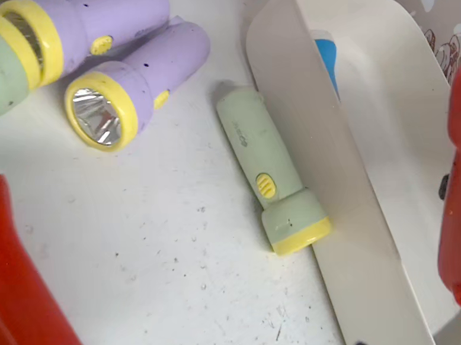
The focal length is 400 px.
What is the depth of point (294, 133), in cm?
32.8
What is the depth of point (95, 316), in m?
0.21
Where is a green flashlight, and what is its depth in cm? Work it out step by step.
Pixel: (295, 222)
Opposite edges: (225, 95), (307, 245)
Size in the image = sqrt((307 - 225)^2 + (245 - 95)^2) = 171 px
Real size: about 11.9 cm
Distance from the camera = focal length * real size / size in the image = 400 * 11.9 / 171 = 27.8 cm
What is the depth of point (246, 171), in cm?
30.2
